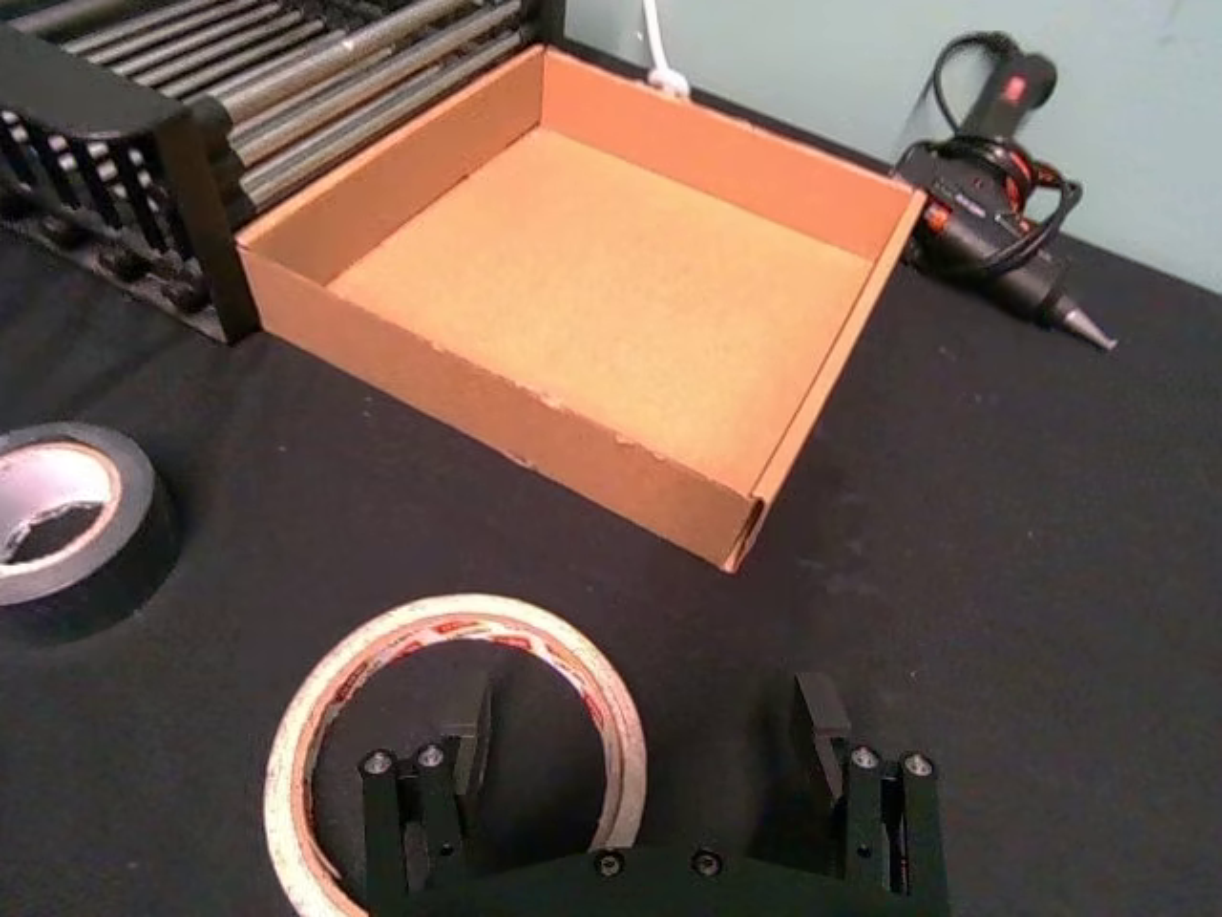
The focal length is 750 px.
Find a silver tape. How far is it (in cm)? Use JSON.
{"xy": [134, 547], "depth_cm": 20.0}
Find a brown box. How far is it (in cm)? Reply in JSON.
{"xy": [478, 394], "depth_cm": 24.1}
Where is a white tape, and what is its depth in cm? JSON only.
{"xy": [451, 621], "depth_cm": 21.5}
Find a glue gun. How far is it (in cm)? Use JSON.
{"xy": [995, 182], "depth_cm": 33.2}
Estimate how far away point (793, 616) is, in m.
0.23
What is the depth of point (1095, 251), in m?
0.38
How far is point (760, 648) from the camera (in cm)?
22.5
